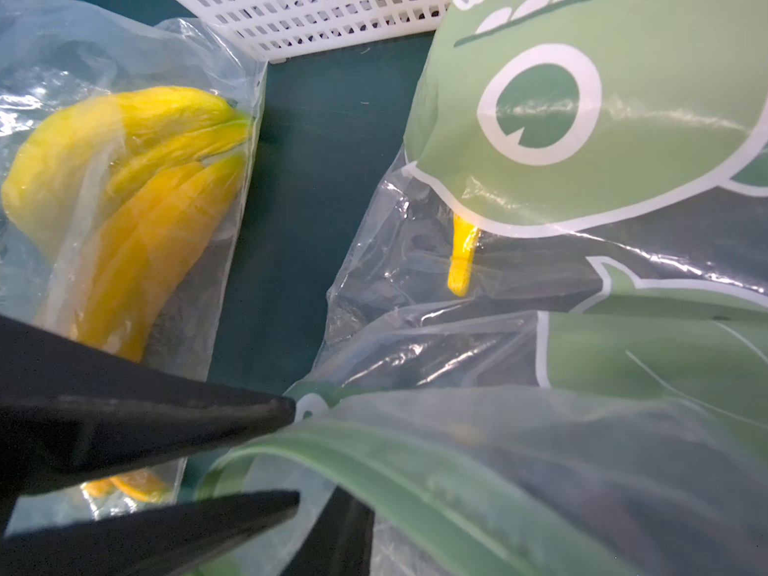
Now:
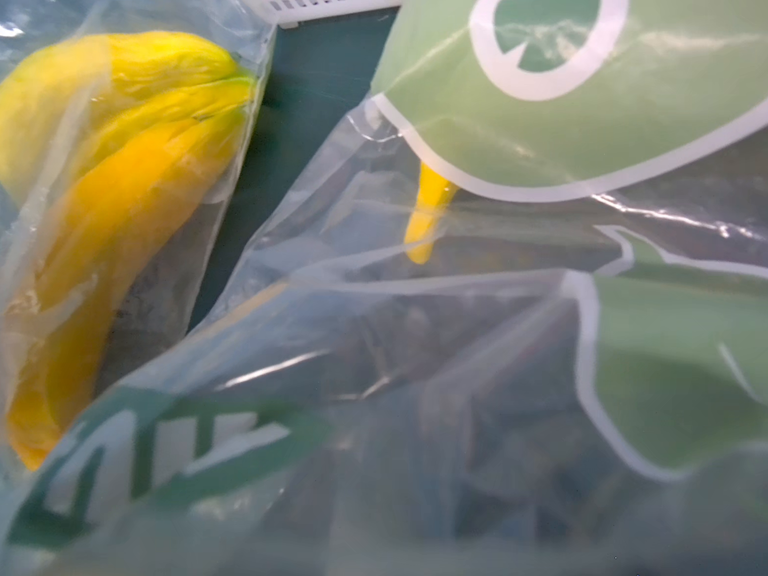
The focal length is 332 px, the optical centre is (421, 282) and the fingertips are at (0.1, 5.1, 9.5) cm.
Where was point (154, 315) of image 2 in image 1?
[181, 351]
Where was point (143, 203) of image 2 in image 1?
[161, 246]
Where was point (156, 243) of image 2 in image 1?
[176, 284]
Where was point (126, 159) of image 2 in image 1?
[140, 207]
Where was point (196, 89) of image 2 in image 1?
[197, 134]
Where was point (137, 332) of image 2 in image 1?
[169, 366]
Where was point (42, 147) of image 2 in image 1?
[65, 204]
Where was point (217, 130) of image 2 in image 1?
[222, 173]
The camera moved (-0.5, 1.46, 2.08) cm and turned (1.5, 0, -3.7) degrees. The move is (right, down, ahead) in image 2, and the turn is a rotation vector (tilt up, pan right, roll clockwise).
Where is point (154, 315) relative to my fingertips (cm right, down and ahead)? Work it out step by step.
Same point in image 1: (181, 351)
Lens distortion: small, but non-square pixels can throw off triangulation
Depth ≈ 18.2 cm
Right of the camera = (x − centre x) × depth / focal length = (154 − 421) × 18.2 / 332 = -14.6 cm
Down from the camera = (y − centre y) × depth / focal length = (315 − 282) × 18.2 / 332 = 1.8 cm
Offset = (right, down, depth) − fingertips = (-14.6, 1.8, 18.2) − (0.1, 5.1, 9.5) = (-14.7, -3.3, 8.7) cm
If I closed now, would that point be between the fingertips? no
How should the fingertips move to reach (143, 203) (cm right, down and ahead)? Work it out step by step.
Same point in image 1: (161, 246)
Lens distortion: small, but non-square pixels can throw off triangulation
Depth ≈ 17.3 cm
Right of the camera ≈ -14.6 cm
Down from the camera ≈ -3.8 cm
Offset = (right, down, depth) − fingertips = (-14.6, -3.8, 17.3) − (0.1, 5.1, 9.5) = (-14.7, -8.9, 7.8) cm
If I closed now, would that point be between the fingertips? no
